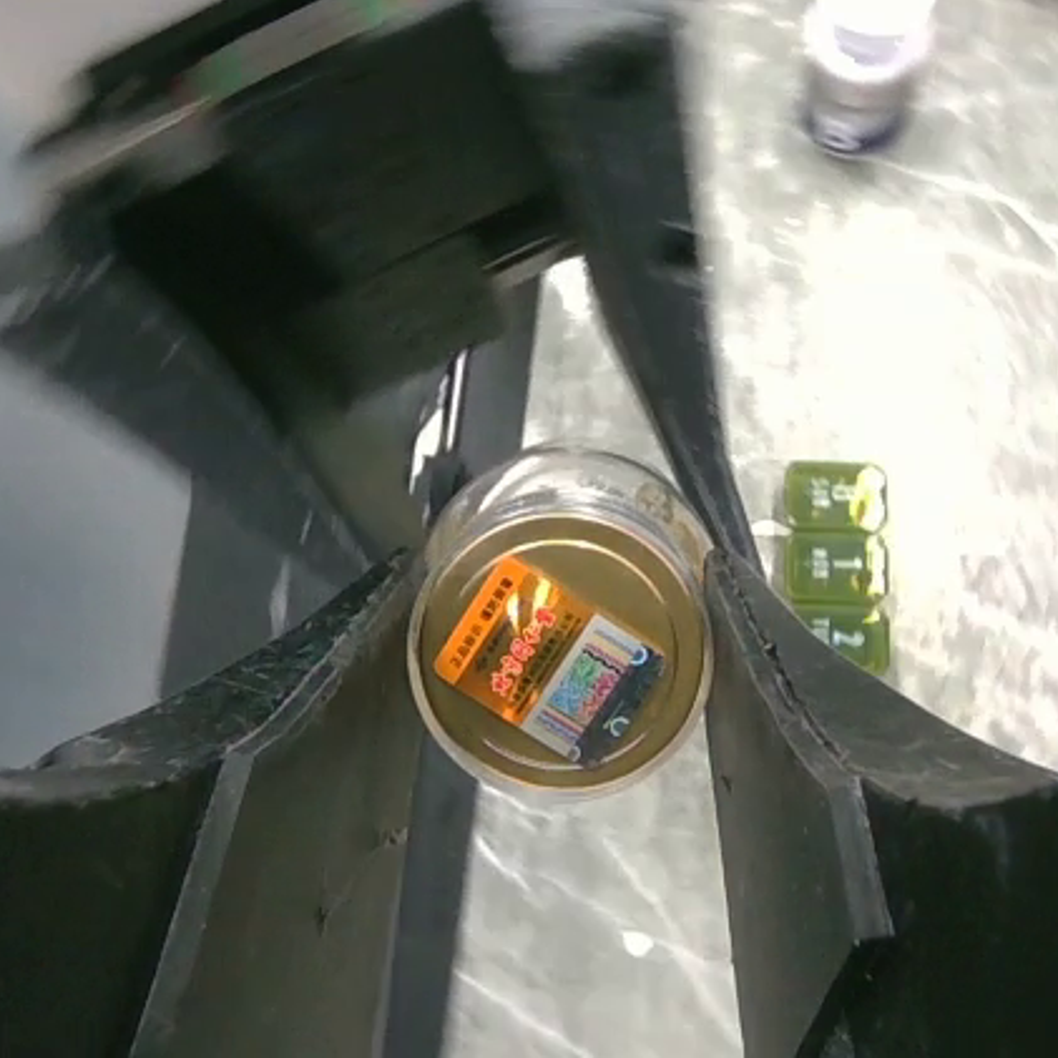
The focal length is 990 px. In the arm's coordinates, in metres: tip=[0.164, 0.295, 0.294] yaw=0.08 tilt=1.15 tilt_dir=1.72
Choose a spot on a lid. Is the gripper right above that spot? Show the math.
Lid: at (559, 659)
Spot straight below the gripper: (566, 572)
Offset right in the image ~ 0.003 m
Offset up in the image ~ -0.014 m
Image right, in the arm's axes = (cos(yaw), sin(yaw)) = (cos(0.08), sin(0.08)) = (0.997, 0.080)
Image up, in the arm's axes = (-sin(yaw), cos(yaw)) = (-0.080, 0.997)
Move = offset right * image right + offset up * image up = 0.003 * (0.997, 0.080) + (-0.014) * (-0.080, 0.997) = (0.004, -0.014) m
New position = tip + move = (0.164, 0.295) + (0.004, -0.014) = (0.168, 0.281) m
Distance to move = sqrt(0.004**2 + (-0.014)**2) = 0.015 m
Lined up (within 0.02 m)? 0.015 < 0.02, so yes
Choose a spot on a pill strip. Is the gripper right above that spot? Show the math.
Pill strip: at (833, 569)
Spot straight below the gripper: (566, 572)
Offset right in the image ~ 0.058 m
Offset up in the image ~ 0.037 m
Image right, in the arm's axes = (cos(yaw), sin(yaw)) = (cos(0.08), sin(0.08)) = (0.997, 0.080)
Image up, in the arm's axes = (-sin(yaw), cos(yaw)) = (-0.080, 0.997)
Move = offset right * image right + offset up * image up = 0.058 * (0.997, 0.080) + 0.037 * (-0.080, 0.997) = (0.055, 0.042) m
New position = tip + move = (0.164, 0.295) + (0.055, 0.042) = (0.219, 0.337) m
Distance to move = sqrt(0.055**2 + 0.042**2) = 0.069 m
Lined up (within 0.02 m)? 0.069 >= 0.02, so no
